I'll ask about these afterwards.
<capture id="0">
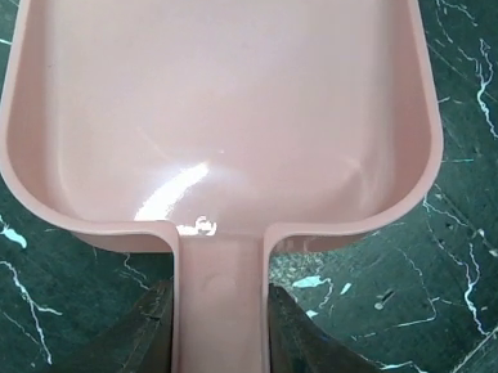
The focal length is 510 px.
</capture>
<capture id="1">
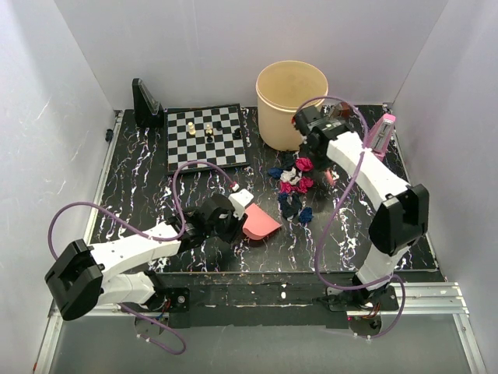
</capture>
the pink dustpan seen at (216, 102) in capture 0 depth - 7.7 inches
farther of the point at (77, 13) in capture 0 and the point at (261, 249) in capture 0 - The point at (77, 13) in capture 0
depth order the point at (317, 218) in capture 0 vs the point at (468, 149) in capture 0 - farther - The point at (468, 149) in capture 0
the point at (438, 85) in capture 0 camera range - 8.8 inches
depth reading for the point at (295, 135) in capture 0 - 7.5 inches
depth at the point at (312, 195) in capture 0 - 7.2 inches
